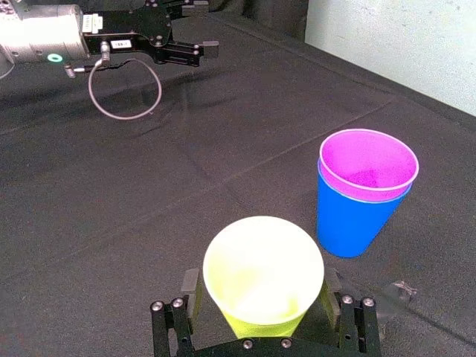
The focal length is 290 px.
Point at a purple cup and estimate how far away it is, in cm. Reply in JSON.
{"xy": [367, 163], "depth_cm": 23.4}
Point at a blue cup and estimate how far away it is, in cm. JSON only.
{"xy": [349, 222], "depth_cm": 20.6}
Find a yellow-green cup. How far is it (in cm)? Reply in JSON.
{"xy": [263, 264], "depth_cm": 18.1}
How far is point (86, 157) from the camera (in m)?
0.363
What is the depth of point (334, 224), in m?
0.221
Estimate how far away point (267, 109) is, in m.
0.421
